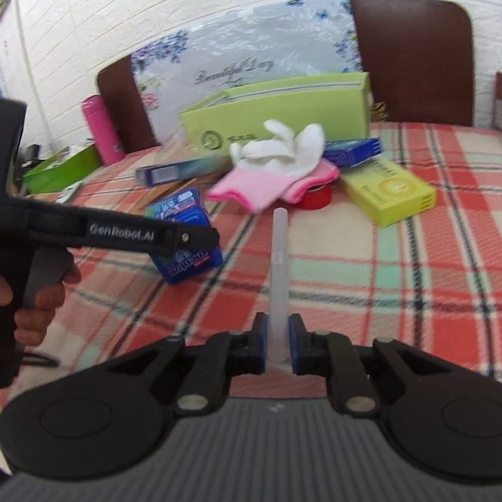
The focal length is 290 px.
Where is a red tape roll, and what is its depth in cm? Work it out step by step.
Location: (316, 197)
Opposite edges: (297, 202), (332, 194)
Span in the image = √((332 − 297)² + (202 − 194)²) = 36 px
Real span ≈ 3.7 cm
Depth = focal length × real span / span in the image = 290 × 3.7 / 36 = 29.8 cm
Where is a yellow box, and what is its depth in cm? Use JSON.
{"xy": [391, 191], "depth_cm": 24.8}
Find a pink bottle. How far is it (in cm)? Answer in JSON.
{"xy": [102, 129], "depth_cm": 58.5}
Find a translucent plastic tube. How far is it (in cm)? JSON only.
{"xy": [279, 270], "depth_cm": 15.9}
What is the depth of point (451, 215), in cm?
23.5
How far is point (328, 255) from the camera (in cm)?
22.9
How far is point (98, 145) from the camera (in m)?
0.61
